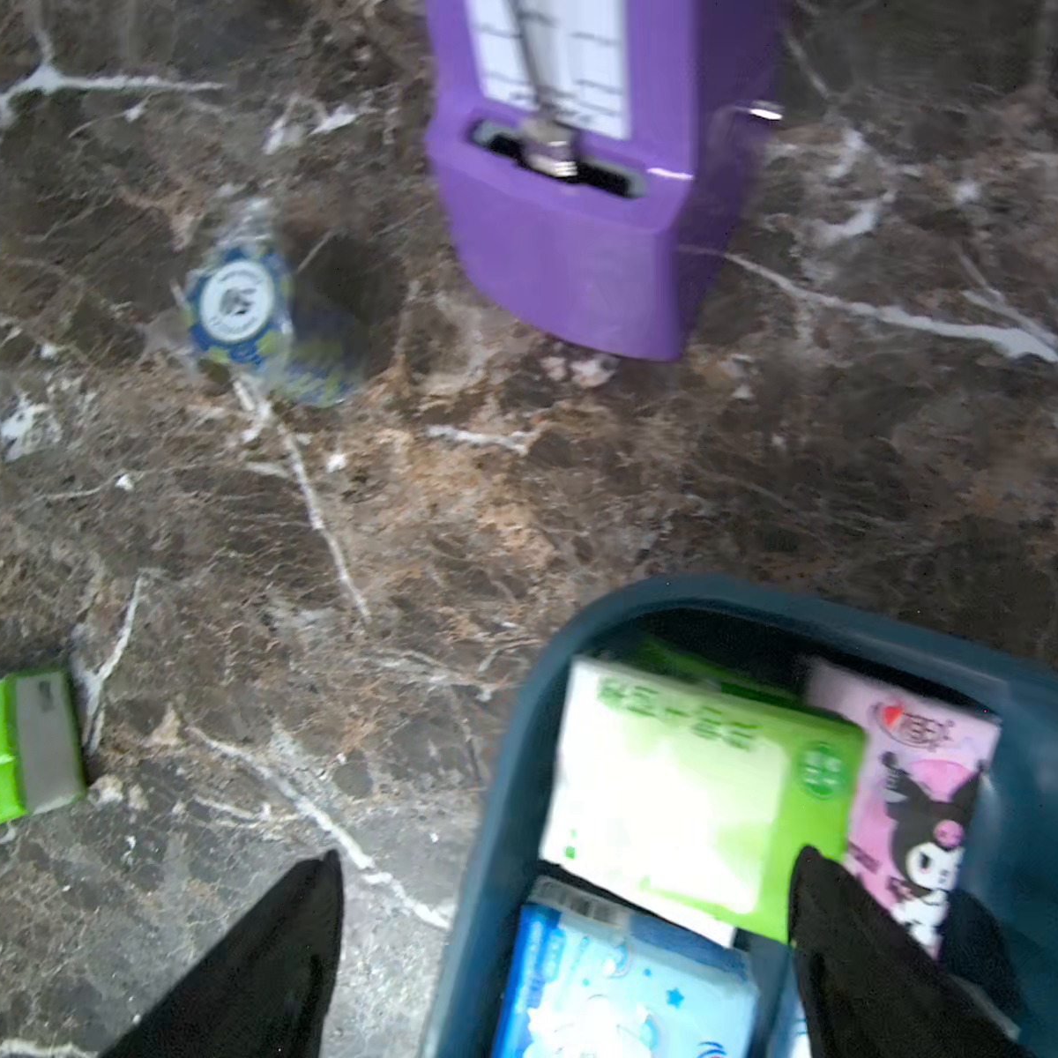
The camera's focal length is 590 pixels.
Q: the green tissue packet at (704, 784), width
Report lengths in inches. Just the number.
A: 2.8
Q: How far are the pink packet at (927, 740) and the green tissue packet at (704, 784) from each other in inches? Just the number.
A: 2.8
